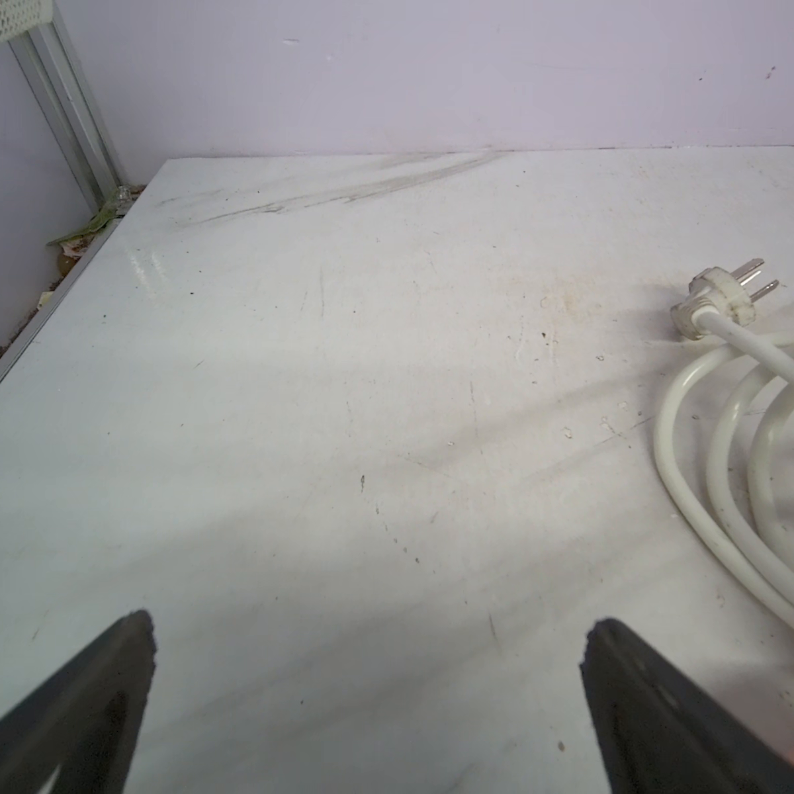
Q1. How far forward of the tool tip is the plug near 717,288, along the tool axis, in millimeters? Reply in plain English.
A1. Depth-wise, along the approach, the plug near 717,288 lies in front of the fingers by 154mm.

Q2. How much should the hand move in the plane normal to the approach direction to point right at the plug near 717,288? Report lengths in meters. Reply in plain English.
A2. To center the plug near 717,288 on the tool axis, the gripper moves 0.169m right and 0.032m up.

